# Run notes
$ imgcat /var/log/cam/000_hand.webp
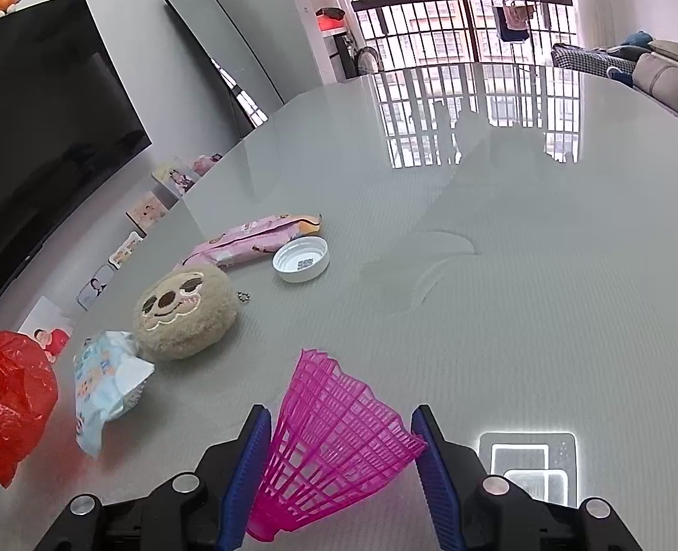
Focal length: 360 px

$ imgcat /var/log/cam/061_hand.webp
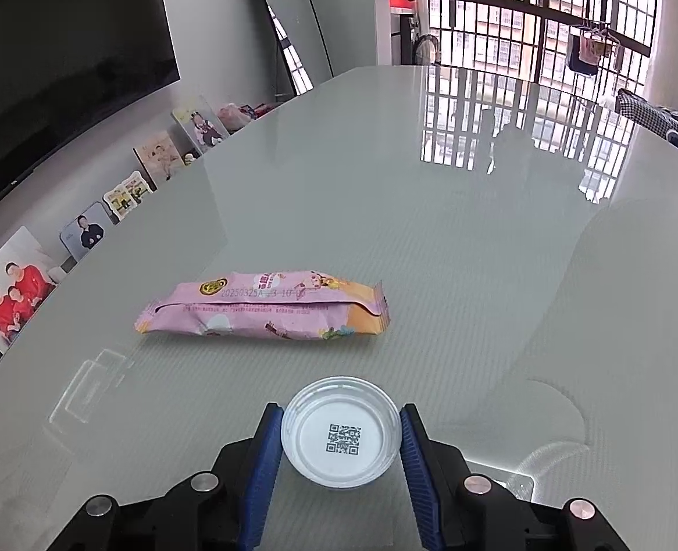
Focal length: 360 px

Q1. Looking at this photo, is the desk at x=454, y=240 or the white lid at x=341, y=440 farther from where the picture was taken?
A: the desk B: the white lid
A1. A

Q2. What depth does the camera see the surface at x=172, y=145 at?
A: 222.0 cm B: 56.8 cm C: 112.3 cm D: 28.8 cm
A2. C

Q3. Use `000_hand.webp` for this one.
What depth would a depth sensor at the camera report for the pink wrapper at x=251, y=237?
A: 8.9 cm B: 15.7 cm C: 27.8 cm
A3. C

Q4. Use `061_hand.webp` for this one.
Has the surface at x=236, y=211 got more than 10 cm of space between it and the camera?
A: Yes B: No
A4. A

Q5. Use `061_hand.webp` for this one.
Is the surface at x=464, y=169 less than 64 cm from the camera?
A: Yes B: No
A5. A

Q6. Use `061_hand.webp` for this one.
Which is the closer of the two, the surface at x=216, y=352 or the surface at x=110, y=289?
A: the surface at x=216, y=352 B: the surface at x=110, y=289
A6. A

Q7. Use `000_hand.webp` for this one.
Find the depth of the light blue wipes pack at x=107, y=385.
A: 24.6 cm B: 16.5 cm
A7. B

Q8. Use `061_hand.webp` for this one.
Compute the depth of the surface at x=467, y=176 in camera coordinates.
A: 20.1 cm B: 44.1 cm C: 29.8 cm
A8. C

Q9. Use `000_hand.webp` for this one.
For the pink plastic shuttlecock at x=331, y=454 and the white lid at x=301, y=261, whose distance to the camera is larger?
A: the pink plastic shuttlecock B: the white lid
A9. B

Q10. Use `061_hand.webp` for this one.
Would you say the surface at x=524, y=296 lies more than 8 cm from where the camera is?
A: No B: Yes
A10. B

